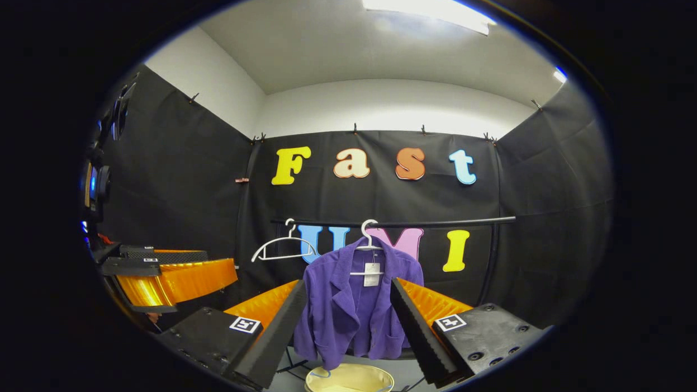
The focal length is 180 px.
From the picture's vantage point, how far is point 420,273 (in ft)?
1.676

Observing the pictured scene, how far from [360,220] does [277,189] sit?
600mm

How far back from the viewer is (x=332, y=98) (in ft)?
5.298

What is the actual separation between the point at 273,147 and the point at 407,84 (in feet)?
5.170

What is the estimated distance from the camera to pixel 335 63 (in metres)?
1.427

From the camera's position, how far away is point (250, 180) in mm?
1180

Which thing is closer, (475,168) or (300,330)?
(300,330)

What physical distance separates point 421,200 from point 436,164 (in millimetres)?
303

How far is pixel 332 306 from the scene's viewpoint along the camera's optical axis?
1.442 ft

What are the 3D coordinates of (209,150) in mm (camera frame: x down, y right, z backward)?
(-314, -828, -805)

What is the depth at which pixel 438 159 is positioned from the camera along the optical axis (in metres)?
1.071

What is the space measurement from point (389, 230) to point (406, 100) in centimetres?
139.9

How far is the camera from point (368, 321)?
0.458 m

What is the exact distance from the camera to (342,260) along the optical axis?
483mm

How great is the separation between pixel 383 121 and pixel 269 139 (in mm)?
972

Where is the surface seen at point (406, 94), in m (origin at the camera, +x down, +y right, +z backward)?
(-1.166, 0.586, -1.484)

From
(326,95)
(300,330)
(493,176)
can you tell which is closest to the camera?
(300,330)

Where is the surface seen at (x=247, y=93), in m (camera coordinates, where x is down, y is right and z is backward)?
(-1.352, -1.154, -1.508)

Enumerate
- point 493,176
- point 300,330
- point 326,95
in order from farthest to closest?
point 326,95
point 493,176
point 300,330

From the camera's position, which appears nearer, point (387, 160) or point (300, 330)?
point (300, 330)

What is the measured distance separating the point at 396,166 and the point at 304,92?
1533 millimetres

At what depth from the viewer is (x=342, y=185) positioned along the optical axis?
1113 millimetres

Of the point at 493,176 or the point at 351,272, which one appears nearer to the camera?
the point at 351,272
